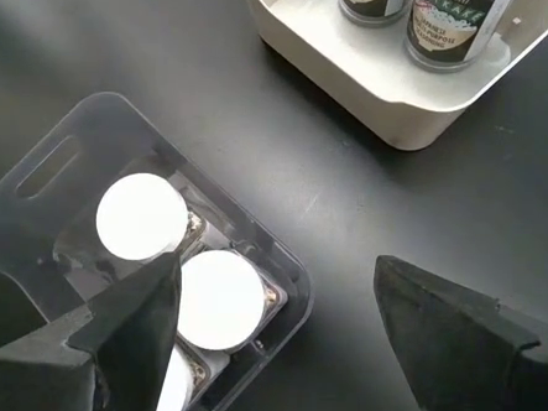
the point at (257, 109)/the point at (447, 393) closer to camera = point at (447, 393)
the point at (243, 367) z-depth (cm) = 27.5
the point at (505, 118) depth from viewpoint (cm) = 30.6
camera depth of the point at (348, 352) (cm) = 27.5
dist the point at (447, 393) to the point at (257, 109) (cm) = 28.0
